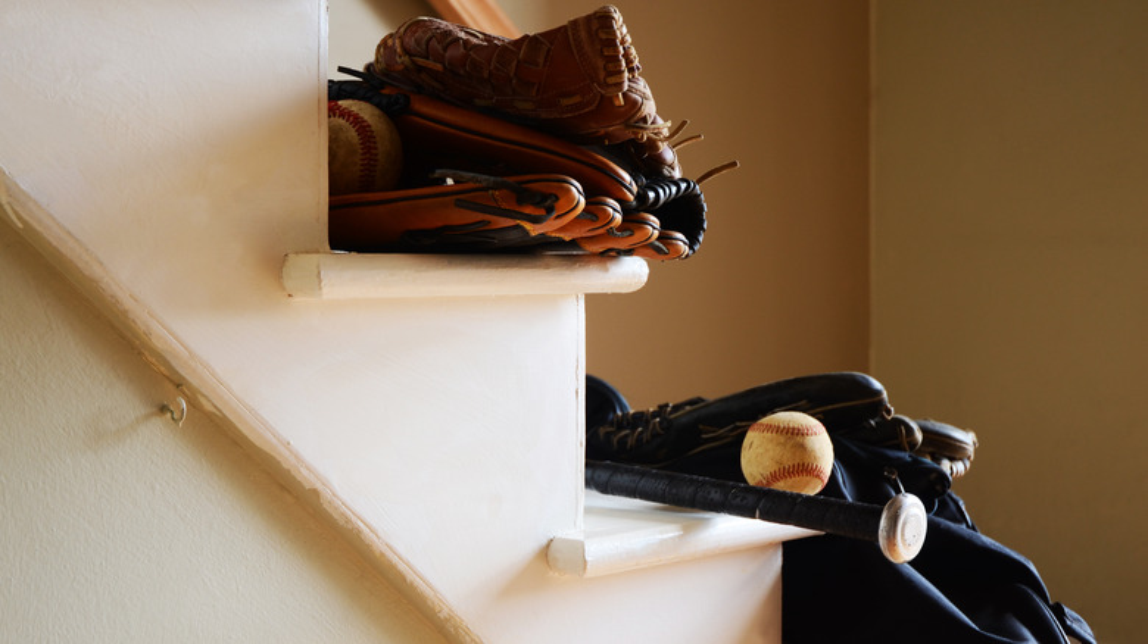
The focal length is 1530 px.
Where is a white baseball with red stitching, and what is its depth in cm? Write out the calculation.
Position in the image: (788, 453)
Edges: (742, 447), (832, 459)
Size in the image = sqrt((832 - 742)**2 + (459 - 447)**2) = 91 px
True size ~ 8.0 cm
Depth = focal length * true size / size in the image = 1530 * 8.0 / 91 = 134.5 cm
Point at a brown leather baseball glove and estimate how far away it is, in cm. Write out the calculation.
Position in the image: (508, 199)
Edges: (334, 196), (705, 222)
Size in the image = sqrt((705 - 334)**2 + (222 - 196)**2) = 372 px
True size ~ 26.6 cm
Depth = focal length * true size / size in the image = 1530 * 26.6 / 372 = 109.4 cm
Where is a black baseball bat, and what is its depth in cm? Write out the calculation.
Position in the image: (771, 505)
Edges: (586, 472), (925, 531)
Size in the image = sqrt((925 - 586)**2 + (531 - 472)**2) = 344 px
True size ~ 27.7 cm
Depth = focal length * true size / size in the image = 1530 * 27.7 / 344 = 123.2 cm
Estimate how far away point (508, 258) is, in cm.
111.4
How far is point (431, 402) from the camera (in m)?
1.097
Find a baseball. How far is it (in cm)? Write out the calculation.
Position in the image: (361, 149)
Edges: (349, 100), (371, 191)
Size in the image = sqrt((371 - 349)**2 + (191 - 100)**2) = 94 px
True size ~ 6.8 cm
Depth = focal length * true size / size in the image = 1530 * 6.8 / 94 = 110.7 cm
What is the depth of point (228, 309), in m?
0.992
